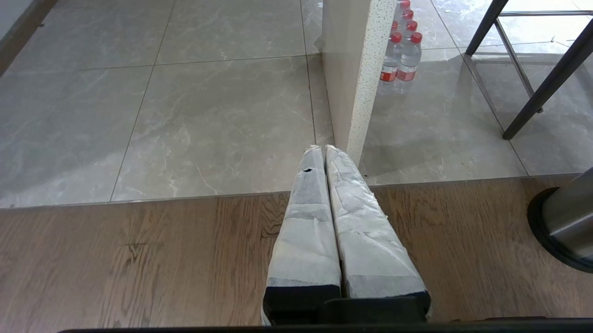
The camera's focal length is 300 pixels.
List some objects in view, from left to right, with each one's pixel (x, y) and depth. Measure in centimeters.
1. white speckled panel: [355, 33], 56.6 cm
2. clear plastic water bottle: [390, 65], 97.4 cm
3. clear plastic water bottle: [408, 60], 97.1 cm
4. clear plastic water bottle: [411, 27], 94.5 cm
5. metal trash can: [561, 219], 72.8 cm
6. dark metal stool: [570, 64], 71.0 cm

